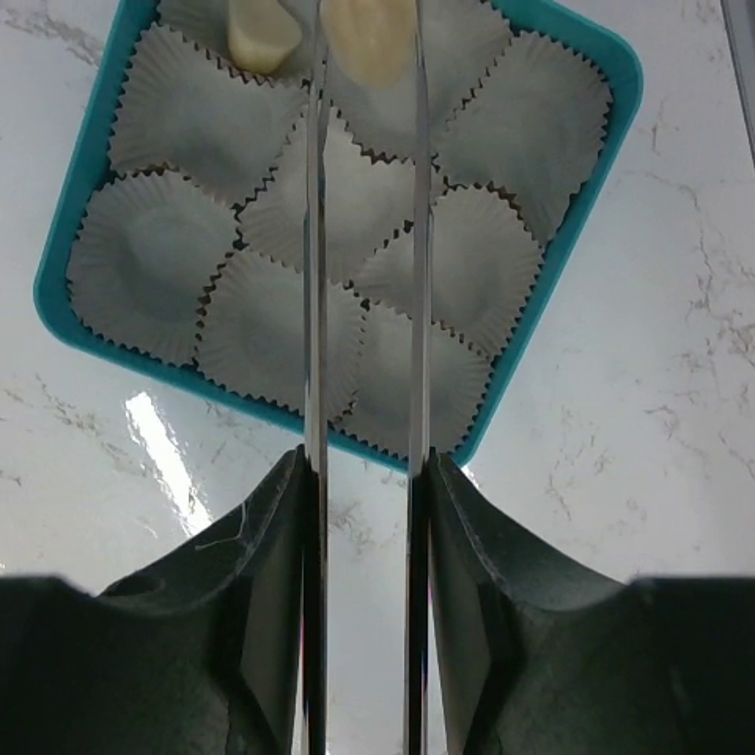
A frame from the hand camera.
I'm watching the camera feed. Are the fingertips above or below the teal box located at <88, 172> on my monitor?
below
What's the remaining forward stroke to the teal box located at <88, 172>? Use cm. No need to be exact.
13 centimetres
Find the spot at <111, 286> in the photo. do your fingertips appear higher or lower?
lower
